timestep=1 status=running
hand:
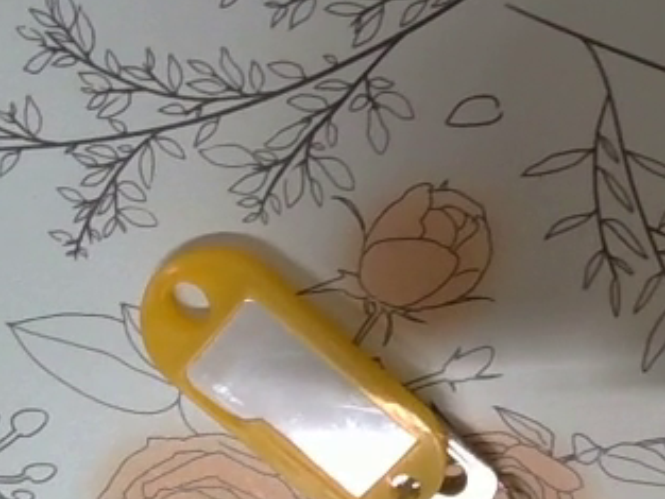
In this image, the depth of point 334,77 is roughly 105 mm.
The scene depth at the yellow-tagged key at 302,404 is 116 mm.
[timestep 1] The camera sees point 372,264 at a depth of 112 mm.
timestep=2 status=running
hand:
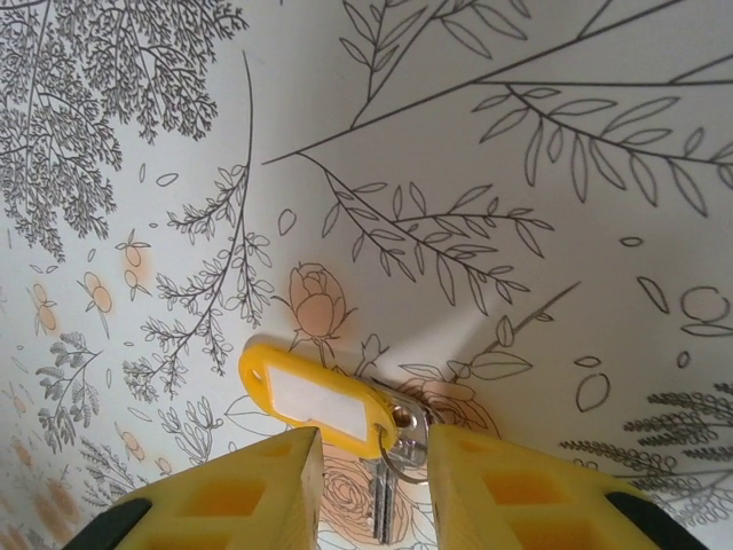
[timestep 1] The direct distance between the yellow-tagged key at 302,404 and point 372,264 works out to 22 mm.
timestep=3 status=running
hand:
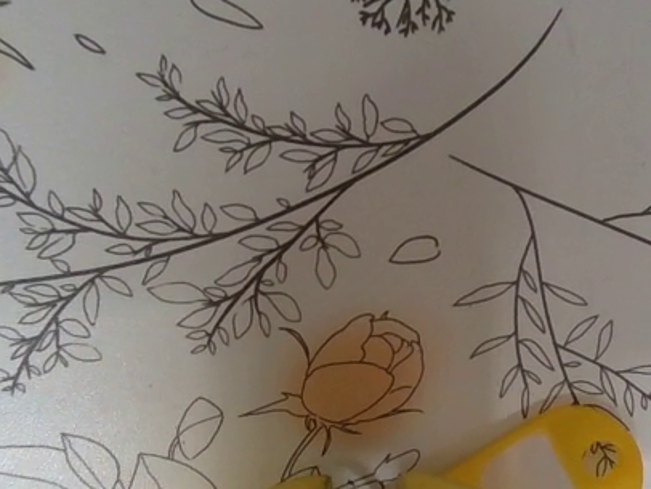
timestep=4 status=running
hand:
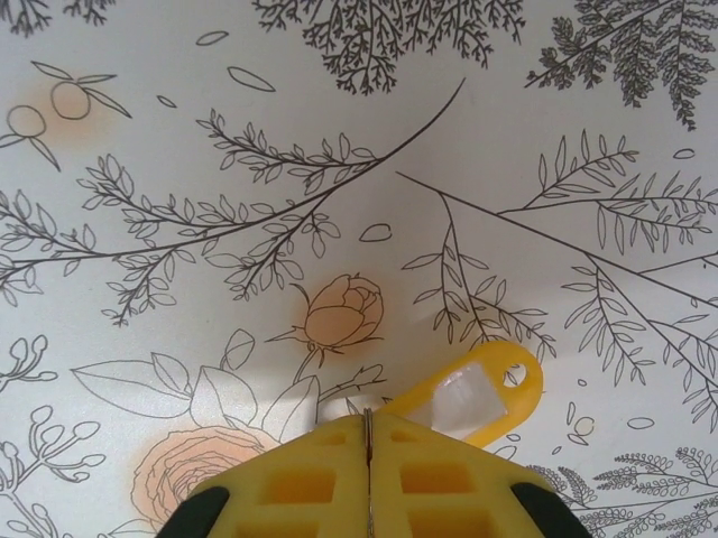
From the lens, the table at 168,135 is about 84 mm away.
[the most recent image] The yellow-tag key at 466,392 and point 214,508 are 66 mm apart.
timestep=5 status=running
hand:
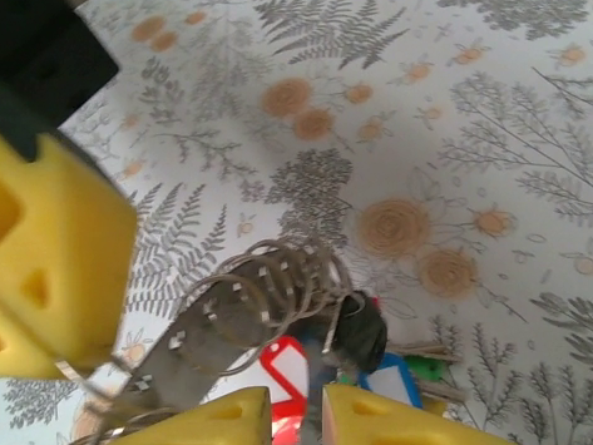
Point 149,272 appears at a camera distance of 319 mm.
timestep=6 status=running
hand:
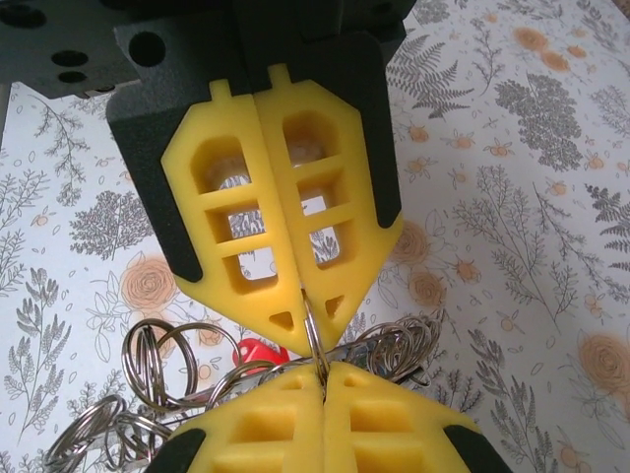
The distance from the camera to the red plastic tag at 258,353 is 253 mm.
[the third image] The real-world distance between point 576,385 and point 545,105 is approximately 43 mm.
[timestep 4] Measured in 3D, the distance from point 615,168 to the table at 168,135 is 95 mm.
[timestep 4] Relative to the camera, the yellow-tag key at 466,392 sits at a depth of 107 mm.
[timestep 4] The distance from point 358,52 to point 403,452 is 74 mm.
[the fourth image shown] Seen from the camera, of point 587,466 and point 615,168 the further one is point 587,466.
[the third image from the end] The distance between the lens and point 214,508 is 59 mm.
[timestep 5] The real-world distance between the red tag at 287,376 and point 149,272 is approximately 123 mm.
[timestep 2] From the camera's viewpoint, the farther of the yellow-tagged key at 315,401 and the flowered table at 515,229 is the yellow-tagged key.
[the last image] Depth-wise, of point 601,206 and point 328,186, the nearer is point 328,186.
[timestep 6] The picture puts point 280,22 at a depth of 69 mm.
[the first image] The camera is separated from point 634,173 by 101 mm.
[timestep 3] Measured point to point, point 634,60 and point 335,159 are 42 mm apart.
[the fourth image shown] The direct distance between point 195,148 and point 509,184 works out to 66 mm.
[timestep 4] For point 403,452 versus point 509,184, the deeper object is point 509,184.
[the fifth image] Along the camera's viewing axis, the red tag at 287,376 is 250 mm out.
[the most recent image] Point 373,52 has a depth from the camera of 75 mm.
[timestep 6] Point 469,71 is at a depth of 411 mm.
